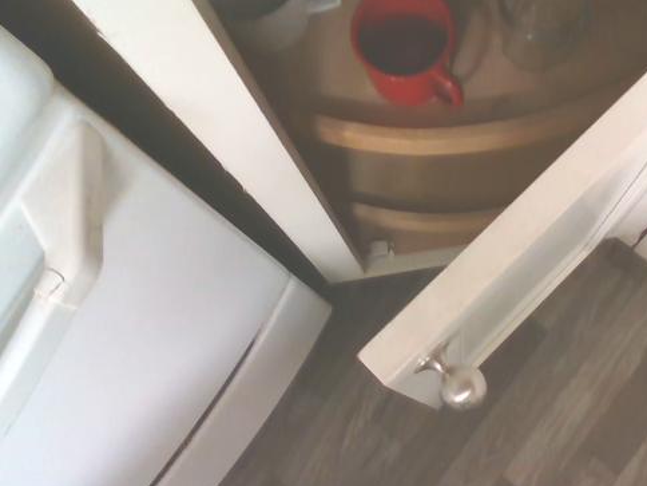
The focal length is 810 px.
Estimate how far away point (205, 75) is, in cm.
47.2
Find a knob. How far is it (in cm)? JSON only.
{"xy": [464, 384], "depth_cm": 39.3}
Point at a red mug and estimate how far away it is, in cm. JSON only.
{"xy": [403, 28], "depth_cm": 76.1}
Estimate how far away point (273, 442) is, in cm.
114.2
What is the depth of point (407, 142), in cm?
74.2
